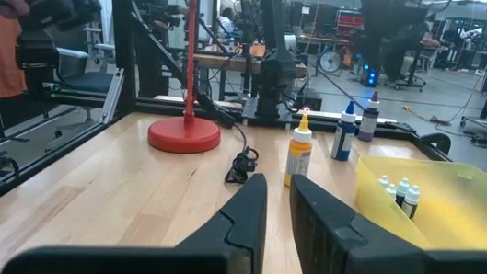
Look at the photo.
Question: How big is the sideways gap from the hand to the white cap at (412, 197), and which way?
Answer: Right by 21.7 cm.

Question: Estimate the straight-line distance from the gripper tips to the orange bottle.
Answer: Approximately 34.7 cm.

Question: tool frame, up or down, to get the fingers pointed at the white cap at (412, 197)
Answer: Down.

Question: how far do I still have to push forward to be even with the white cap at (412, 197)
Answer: Approximately 27.0 cm.

